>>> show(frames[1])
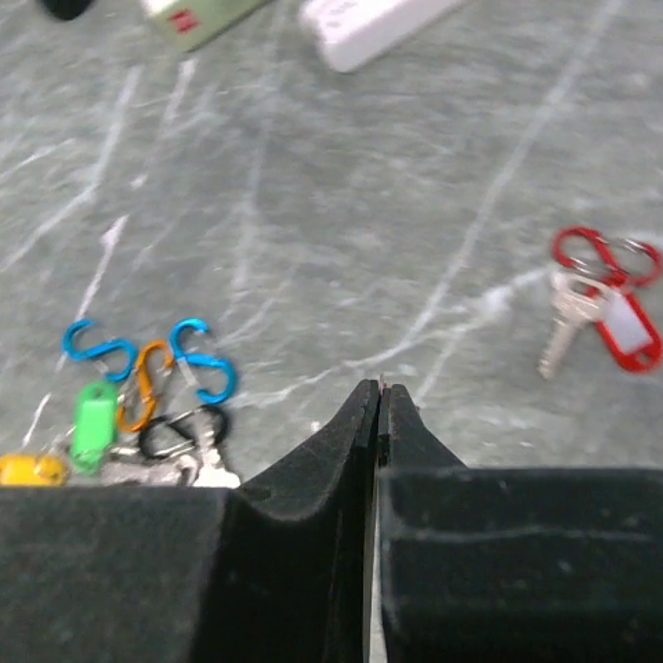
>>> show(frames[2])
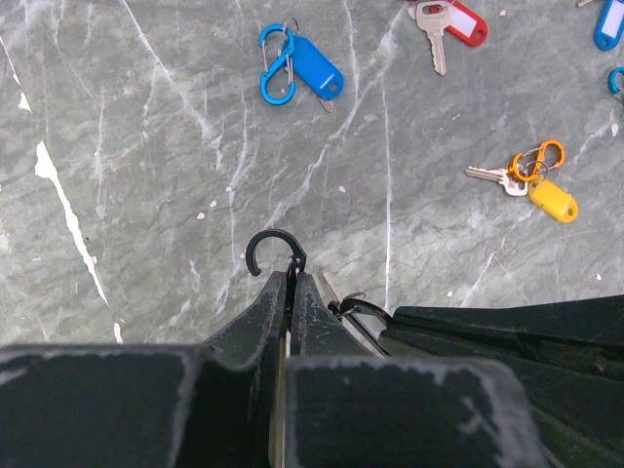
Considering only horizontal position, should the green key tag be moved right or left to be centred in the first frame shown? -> right
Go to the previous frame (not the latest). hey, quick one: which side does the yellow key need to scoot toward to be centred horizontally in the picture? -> right
